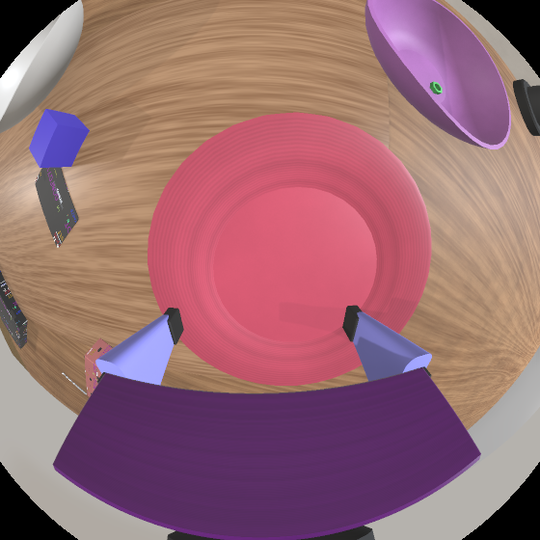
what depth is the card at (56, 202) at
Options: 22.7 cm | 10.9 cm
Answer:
10.9 cm
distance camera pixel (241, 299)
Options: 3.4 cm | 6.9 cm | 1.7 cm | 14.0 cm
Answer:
14.0 cm
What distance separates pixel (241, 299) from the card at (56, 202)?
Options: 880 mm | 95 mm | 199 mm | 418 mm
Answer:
199 mm
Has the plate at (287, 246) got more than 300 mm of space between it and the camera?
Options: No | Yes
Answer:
No
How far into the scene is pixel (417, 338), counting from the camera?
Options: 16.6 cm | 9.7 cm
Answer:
16.6 cm
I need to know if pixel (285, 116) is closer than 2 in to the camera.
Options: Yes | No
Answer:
No
